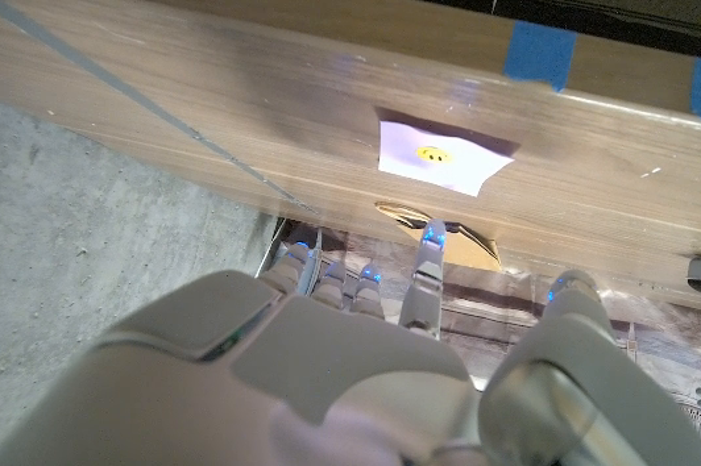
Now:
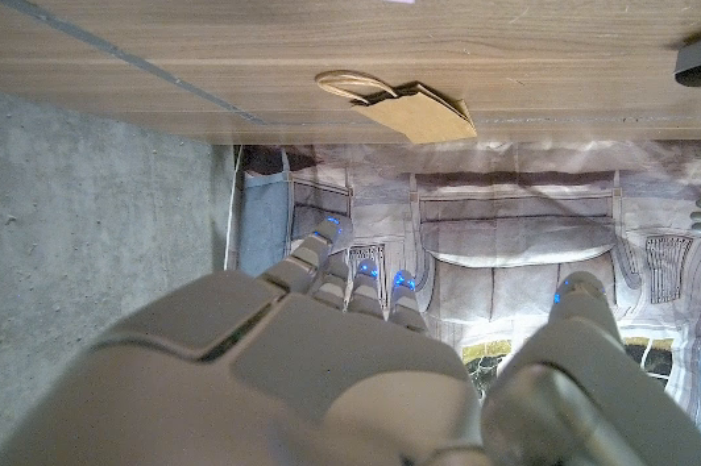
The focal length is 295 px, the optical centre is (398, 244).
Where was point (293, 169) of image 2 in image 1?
[324, 248]
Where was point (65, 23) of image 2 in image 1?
[208, 141]
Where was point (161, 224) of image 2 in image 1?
[194, 274]
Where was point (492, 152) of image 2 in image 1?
[510, 277]
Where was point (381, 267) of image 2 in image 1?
hidden
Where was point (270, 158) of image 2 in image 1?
[307, 235]
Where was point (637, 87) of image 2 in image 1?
[653, 268]
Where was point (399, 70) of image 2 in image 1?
[447, 215]
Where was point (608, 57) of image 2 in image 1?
[627, 248]
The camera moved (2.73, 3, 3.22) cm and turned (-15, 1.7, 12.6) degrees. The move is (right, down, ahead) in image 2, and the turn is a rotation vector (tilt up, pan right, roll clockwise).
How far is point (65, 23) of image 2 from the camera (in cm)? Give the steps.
In image 1: (208, 141)
Lens distortion: small, but non-square pixels can throw off triangulation
Depth ≈ 20.3 cm
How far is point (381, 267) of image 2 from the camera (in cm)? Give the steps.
In image 1: hidden, so can't triangulate
Depth ≈ 85.3 cm
